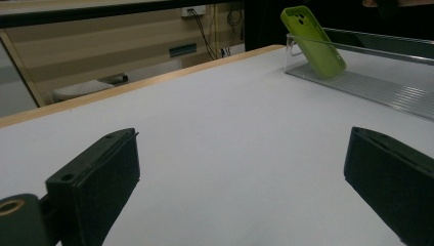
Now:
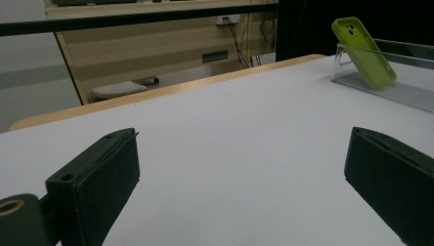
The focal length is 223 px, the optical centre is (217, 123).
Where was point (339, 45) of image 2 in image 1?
[289, 36]
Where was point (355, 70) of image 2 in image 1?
[306, 61]
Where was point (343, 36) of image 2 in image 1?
[292, 26]
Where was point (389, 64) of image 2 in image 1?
[339, 53]
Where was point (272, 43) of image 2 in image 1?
[241, 34]
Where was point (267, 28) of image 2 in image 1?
[235, 19]
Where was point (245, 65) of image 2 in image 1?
[214, 57]
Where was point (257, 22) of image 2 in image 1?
[224, 12]
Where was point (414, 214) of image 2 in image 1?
on the gripper
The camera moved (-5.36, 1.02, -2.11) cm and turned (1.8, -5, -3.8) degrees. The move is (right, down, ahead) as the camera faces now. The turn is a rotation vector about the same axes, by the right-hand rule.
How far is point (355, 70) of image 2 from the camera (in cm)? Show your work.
Match in image 1: (306, 61)
Lens distortion: small
With the camera's turn undone = (306, 61) rotated by (-1.8, 5, 3.8) degrees = (332, 73)
Parallax in x = 332 - 355 = -23 px
Pixels from centre = 332 - 217 = 115 px
Depth = (focal length · move right - pixels from centre · move ahead) / parallax = (223 · (-5.36) - 115 · (-2.11)) / (-23) = (-1195.28 - (-242.65)) / (-23) = -952.63 / (-23) = 41.4 cm
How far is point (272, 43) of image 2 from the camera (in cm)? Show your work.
Match in image 1: (241, 34)
Lens distortion: small
With the camera's turn undone = (241, 34) rotated by (-1.8, 5, 3.8) degrees = (266, 43)
Parallax in x = 266 - 272 = -6 px, too small to triangulate
Depth ≈ 176.9 cm
